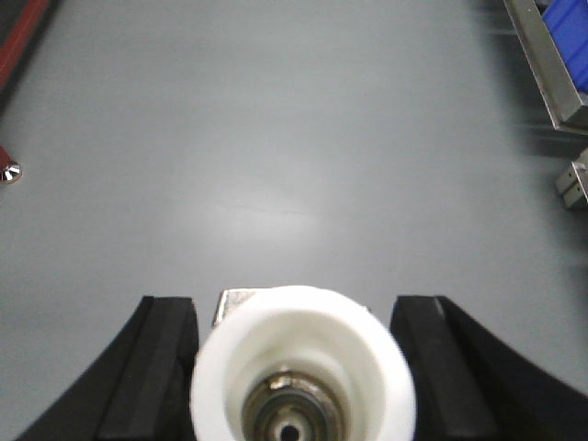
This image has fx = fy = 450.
The camera sees pixel (425,156) at a depth of 5.0 feet.
In this photo, of the white round valve seen at (302,367) and pixel (387,310), the more distant one is pixel (387,310).
From the look of it, pixel (115,92) is 5.3 feet from the camera.
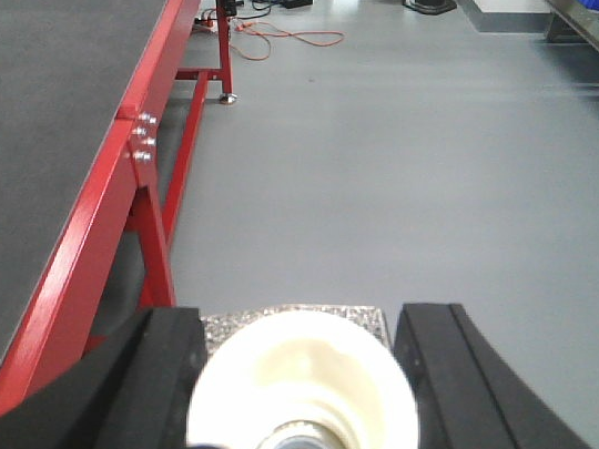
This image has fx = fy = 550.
The camera sees the cream-white round valve seen at (304,385) at a depth of 0.5 feet.
From the look of it, pixel (497,366) is 0.3 feet from the camera.
